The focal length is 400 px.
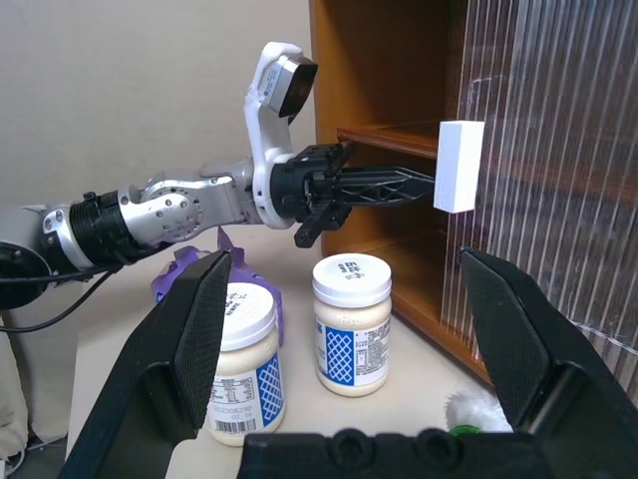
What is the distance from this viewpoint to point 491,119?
241 millimetres

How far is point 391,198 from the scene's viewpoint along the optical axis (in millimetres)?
276

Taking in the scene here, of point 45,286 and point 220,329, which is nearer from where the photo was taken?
point 220,329

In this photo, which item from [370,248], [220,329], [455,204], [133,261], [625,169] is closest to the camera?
[220,329]

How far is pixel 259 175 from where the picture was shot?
29.4 cm

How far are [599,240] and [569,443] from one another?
17.3cm

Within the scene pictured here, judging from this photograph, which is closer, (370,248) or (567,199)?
(567,199)

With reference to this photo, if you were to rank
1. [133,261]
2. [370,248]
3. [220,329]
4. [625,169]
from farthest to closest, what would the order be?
[370,248] → [133,261] → [625,169] → [220,329]

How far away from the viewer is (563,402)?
69mm

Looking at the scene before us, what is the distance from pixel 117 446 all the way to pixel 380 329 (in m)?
0.234

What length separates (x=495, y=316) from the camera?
3.45 inches

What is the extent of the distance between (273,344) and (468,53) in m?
0.221

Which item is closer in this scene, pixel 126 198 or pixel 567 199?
pixel 567 199

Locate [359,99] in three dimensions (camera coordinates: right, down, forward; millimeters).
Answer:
(49, -147, 414)

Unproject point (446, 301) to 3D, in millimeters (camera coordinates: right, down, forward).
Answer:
(107, 51, 316)

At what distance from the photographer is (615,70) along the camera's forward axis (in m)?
0.180

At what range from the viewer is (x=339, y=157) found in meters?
0.298

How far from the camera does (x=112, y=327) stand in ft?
1.271

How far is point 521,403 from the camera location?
7.4 cm

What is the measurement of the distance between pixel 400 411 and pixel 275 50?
0.263 meters

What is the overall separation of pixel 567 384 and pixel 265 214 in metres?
0.255

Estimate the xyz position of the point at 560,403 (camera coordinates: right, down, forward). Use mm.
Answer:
(44, 29, 69)

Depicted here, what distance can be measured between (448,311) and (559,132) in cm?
16.0
